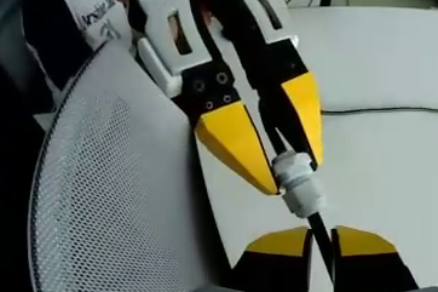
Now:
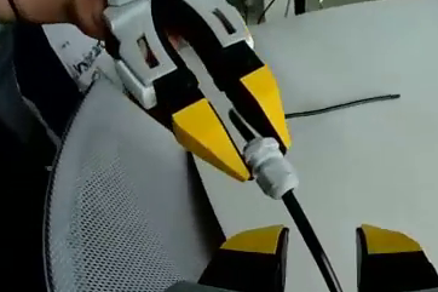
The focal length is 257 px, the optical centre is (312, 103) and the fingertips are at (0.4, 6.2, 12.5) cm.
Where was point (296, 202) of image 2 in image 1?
[321, 222]
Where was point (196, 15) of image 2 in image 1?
out of view
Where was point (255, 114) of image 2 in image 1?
[292, 125]
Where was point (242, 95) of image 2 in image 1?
[281, 102]
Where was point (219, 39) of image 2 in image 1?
[263, 33]
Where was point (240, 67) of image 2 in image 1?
[282, 69]
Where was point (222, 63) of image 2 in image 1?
[262, 61]
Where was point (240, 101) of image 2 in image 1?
[277, 107]
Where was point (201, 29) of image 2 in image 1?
[243, 17]
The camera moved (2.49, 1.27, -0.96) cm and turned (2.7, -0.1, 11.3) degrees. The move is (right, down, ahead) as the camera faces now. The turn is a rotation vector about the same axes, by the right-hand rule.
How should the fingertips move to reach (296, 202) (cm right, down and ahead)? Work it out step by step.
Match in image 1: (321, 222)
Lens distortion: too large to triangulate
Depth by eye: about 12.2 cm
Right of the camera: about -0.8 cm
Down from the camera: about 4.9 cm
Offset = (right, down, depth) - fingertips = (-0.8, 4.9, 12.2) - (0.4, 6.2, 12.5) = (-1.2, -1.3, -0.3) cm
Between the fingers? maybe
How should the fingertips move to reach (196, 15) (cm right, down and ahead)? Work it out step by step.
Match in image 1: out of view, so can't triangulate
Depth by eye: about 14.4 cm
Right of the camera: about -7.4 cm
Down from the camera: about -5.6 cm
Offset = (right, down, depth) - fingertips = (-7.4, -5.6, 14.4) - (0.4, 6.2, 12.5) = (-7.8, -11.8, 1.9) cm
Between the fingers? no
